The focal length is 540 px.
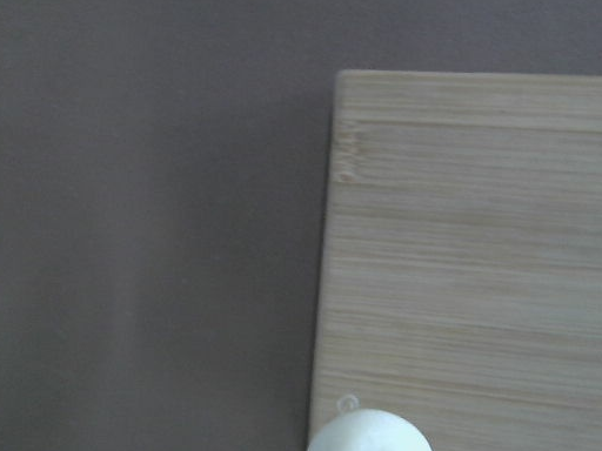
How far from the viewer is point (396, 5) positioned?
0.214 m

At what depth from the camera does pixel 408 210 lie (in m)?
0.191

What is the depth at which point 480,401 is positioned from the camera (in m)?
0.181

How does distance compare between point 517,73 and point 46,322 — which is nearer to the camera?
point 517,73

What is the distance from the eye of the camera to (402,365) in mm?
187

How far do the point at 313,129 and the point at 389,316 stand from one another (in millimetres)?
79

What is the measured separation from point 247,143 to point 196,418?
11.1cm

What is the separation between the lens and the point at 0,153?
24.1cm

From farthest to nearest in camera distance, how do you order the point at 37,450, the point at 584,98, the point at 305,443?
the point at 37,450 → the point at 305,443 → the point at 584,98

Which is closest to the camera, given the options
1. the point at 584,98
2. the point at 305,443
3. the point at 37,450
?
the point at 584,98

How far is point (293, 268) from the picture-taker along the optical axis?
21.2 centimetres

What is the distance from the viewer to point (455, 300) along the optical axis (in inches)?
7.29

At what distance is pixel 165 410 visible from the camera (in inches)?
8.57

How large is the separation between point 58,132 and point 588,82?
0.209m

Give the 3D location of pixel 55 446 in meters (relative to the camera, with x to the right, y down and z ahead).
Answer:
(-0.100, 0.091, 0.225)

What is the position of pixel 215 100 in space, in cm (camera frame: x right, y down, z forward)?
(-3.5, -5.1, 22.5)

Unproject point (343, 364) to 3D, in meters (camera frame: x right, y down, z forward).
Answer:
(0.015, 0.049, 0.190)

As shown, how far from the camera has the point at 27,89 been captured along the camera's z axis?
0.241m

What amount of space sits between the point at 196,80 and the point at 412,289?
12.2cm

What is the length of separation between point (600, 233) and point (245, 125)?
137 millimetres

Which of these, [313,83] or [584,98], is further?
[313,83]

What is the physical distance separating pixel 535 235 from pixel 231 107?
127 millimetres
